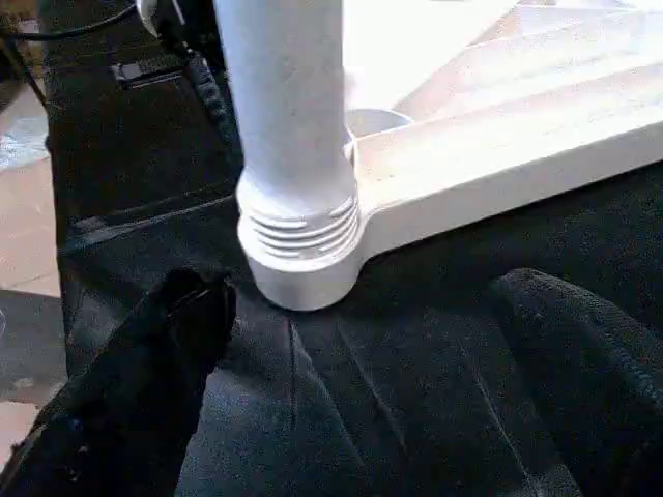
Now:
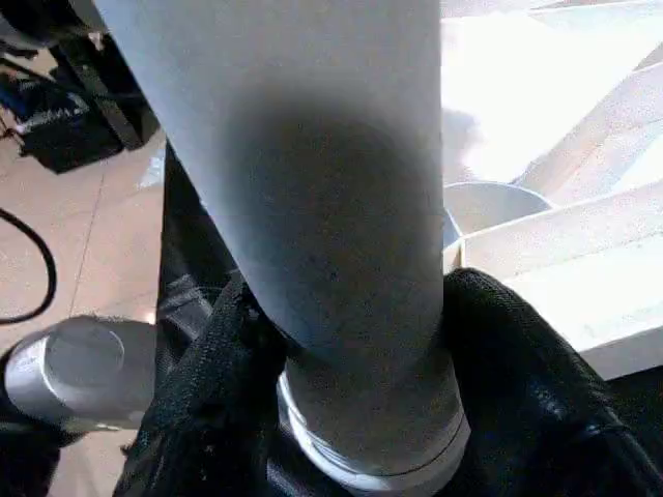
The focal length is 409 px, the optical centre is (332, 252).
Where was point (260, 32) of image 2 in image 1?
out of view
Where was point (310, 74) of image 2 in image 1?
out of view
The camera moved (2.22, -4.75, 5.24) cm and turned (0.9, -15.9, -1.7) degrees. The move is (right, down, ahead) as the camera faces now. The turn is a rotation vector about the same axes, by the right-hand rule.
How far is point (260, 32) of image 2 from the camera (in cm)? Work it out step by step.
Same point in image 1: out of view, so can't triangulate
Depth ≈ 4.8 cm
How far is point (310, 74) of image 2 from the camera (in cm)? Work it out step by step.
Same point in image 1: out of view, so can't triangulate
Depth ≈ 5.0 cm
